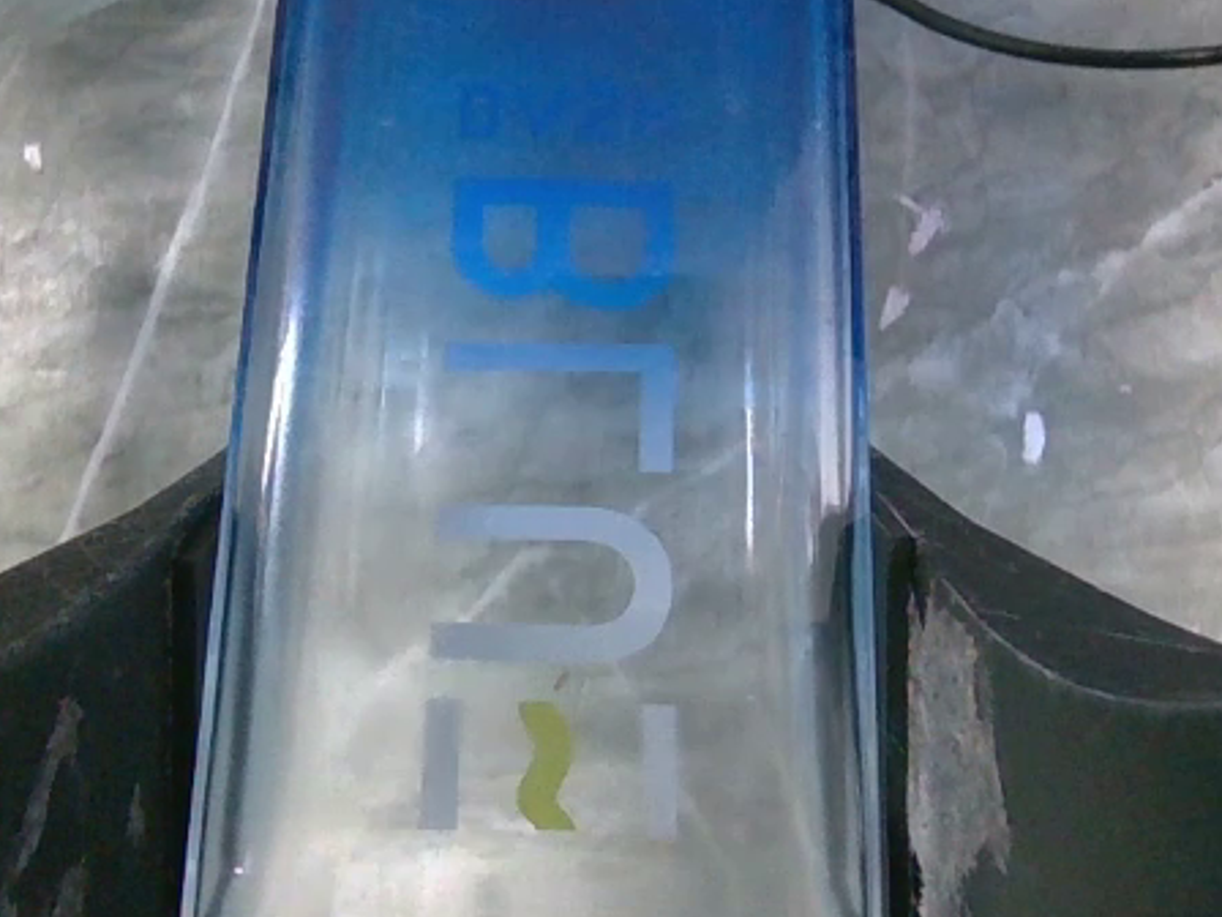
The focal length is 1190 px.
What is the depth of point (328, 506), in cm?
10.6
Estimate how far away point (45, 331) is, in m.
0.215
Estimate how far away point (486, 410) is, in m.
0.108
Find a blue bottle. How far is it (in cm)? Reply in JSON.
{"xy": [538, 760], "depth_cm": 10.0}
